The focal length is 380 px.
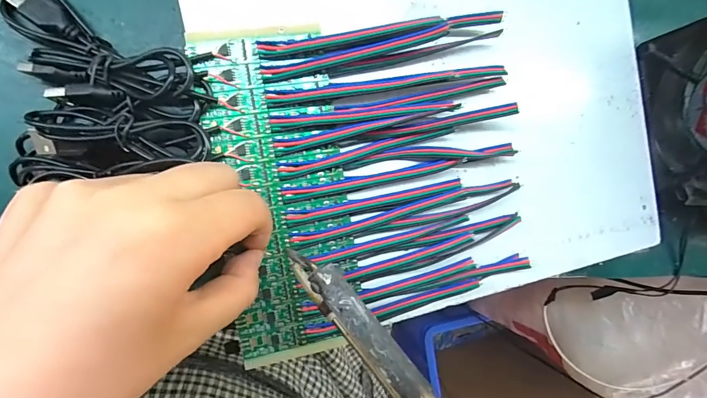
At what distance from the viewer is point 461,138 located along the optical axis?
21.2cm

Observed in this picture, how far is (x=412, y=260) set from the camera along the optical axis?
8.18 inches

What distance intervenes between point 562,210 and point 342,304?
0.506 ft

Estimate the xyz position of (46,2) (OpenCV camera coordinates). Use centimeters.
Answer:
(-15.2, -9.7, 18.9)

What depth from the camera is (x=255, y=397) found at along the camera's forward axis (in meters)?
0.256

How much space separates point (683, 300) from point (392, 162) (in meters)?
0.450

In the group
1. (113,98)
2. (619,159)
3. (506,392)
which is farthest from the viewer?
(506,392)

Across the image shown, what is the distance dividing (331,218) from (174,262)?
92mm

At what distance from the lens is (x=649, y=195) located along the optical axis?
240 millimetres

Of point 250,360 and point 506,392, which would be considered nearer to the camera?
point 250,360

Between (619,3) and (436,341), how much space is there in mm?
950

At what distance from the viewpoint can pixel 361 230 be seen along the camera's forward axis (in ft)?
0.663

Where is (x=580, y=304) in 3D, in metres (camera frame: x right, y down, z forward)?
(0.316, 0.147, 0.530)

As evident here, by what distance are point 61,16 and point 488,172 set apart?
0.777ft

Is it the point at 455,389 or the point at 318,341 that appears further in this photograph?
the point at 455,389

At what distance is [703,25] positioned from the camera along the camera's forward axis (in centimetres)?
23.8

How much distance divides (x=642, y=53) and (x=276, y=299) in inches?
11.87

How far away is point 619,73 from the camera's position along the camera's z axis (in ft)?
0.766

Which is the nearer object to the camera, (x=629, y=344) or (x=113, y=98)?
(x=113, y=98)

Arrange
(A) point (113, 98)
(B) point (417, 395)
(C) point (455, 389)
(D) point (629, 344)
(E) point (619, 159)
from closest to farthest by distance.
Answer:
(B) point (417, 395)
(A) point (113, 98)
(E) point (619, 159)
(D) point (629, 344)
(C) point (455, 389)

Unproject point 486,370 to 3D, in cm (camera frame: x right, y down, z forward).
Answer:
(30.8, 39.8, 88.3)

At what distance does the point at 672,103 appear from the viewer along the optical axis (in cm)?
27.3

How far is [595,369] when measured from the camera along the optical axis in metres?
0.541
